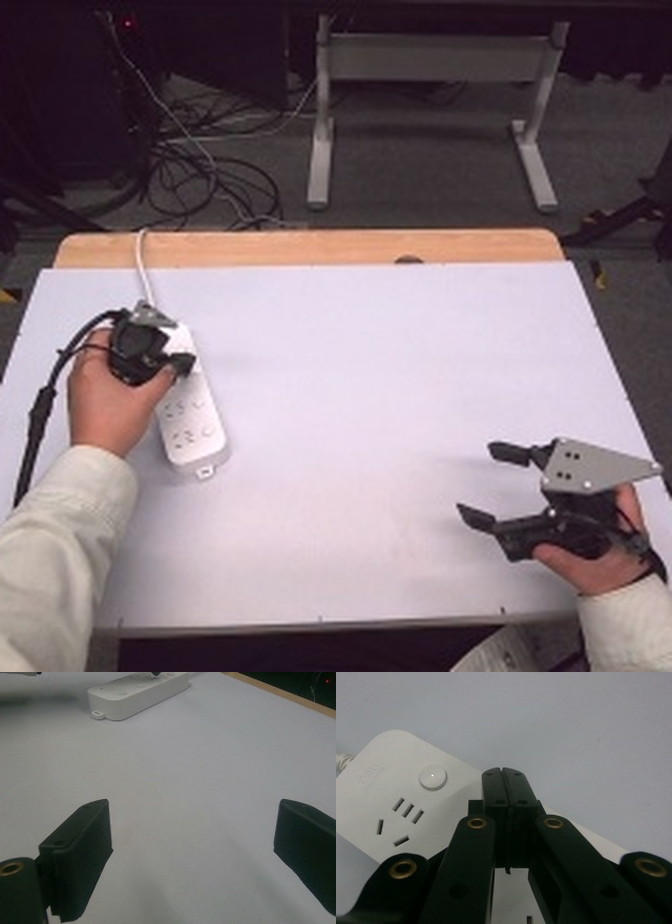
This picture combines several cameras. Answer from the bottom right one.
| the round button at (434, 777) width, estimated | 15mm |
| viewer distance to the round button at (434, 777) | 124mm |
